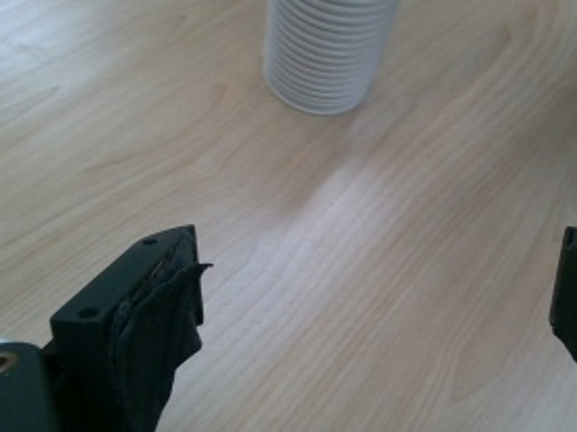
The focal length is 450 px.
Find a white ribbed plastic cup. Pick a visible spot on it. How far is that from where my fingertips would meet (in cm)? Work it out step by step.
Where the fingertips would meet: pixel (372, 253), depth ≈ 11.2 cm
White ribbed plastic cup: pixel (326, 32), depth ≈ 24.4 cm
Ahead = object depth − fingertip depth = 24.4 − 11.2 = 13.2 cm
Right of the fingertips ≈ -1.3 cm
Down from the fingertips ≈ -11.8 cm
Total distance = √(ahead² + right² + down²) = √(13.2² + (-1.3)² + (-11.8)²) = 17.8 cm
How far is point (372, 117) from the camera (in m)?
0.299
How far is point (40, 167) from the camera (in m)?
0.238
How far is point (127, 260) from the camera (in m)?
0.080
